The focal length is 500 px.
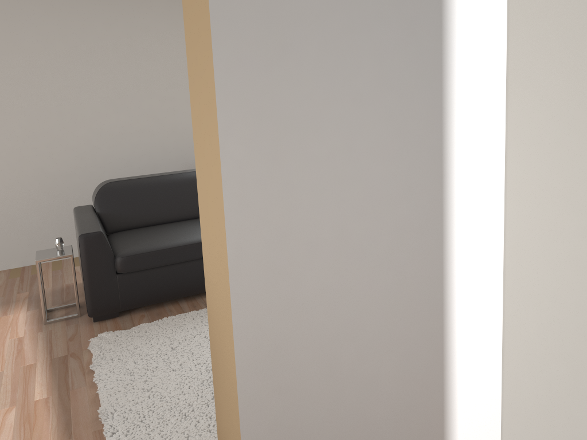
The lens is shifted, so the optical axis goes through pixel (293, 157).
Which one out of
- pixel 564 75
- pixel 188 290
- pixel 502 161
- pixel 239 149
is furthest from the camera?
pixel 188 290

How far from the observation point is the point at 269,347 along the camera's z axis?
1.34m

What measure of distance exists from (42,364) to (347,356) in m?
2.36

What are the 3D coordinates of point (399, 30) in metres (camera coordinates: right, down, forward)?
(0.30, -0.35, 1.40)

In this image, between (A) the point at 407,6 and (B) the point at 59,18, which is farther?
(B) the point at 59,18

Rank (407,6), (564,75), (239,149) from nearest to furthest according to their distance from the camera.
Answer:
(564,75) < (239,149) < (407,6)

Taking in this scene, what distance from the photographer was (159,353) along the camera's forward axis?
2.99m

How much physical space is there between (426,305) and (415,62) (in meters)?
0.75

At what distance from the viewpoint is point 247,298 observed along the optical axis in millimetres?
1299

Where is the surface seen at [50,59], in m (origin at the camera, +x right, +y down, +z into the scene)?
(-2.21, -0.89, 4.59)

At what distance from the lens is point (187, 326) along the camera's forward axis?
130 inches

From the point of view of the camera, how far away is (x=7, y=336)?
11.0ft

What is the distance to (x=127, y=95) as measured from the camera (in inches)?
194

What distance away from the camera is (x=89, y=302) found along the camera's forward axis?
3.43 meters

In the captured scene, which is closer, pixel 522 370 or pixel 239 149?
pixel 522 370

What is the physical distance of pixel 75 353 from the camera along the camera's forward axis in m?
3.10

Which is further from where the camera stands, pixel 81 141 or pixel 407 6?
pixel 81 141

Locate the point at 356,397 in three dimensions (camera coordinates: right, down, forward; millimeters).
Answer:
(185, 708, 1490)

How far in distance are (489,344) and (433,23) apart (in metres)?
1.08

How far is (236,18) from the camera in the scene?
1199 millimetres

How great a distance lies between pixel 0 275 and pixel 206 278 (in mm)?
3873

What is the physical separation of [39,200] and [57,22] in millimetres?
1646

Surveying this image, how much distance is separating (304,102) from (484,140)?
65 cm
